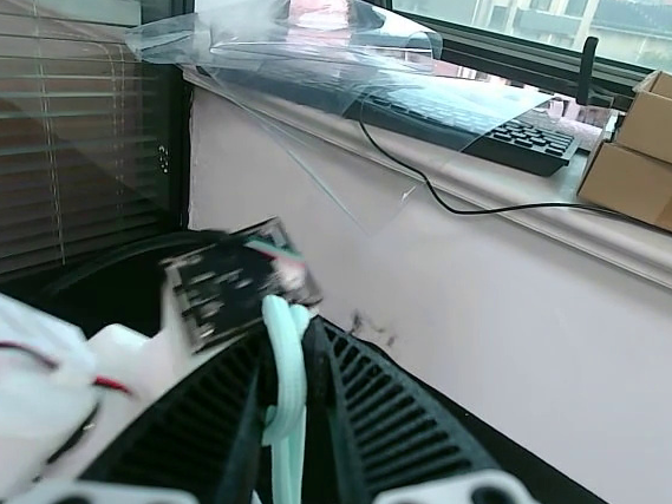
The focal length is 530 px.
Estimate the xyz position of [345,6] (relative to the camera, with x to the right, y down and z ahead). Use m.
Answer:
(0.011, -0.294, 0.637)

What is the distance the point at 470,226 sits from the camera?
50.5cm

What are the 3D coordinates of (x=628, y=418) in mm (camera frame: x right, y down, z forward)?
(252, 144, 471)

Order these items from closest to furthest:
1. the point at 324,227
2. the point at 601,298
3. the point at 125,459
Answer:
the point at 125,459 → the point at 601,298 → the point at 324,227

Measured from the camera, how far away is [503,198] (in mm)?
455

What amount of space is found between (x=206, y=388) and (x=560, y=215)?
38.4cm

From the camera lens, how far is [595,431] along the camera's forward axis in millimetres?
496

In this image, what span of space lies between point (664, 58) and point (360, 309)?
0.435 metres

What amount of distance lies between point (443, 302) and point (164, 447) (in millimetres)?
483

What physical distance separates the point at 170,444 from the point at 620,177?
38.1cm

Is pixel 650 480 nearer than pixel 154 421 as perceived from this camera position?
No

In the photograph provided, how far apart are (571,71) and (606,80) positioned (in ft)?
0.128

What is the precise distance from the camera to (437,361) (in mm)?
582

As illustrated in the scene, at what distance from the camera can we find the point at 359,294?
2.023ft

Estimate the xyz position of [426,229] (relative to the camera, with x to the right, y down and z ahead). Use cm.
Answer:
(9.1, -2.2, 53.5)

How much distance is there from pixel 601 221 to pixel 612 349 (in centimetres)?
12.1

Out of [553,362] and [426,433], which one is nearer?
[426,433]

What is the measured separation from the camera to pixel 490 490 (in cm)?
8.2

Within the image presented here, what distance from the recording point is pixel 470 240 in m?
0.510

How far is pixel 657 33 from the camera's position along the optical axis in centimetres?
59.0

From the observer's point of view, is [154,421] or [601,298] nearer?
[154,421]

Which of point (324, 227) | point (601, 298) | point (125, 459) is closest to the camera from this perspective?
point (125, 459)

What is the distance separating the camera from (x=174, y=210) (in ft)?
2.495
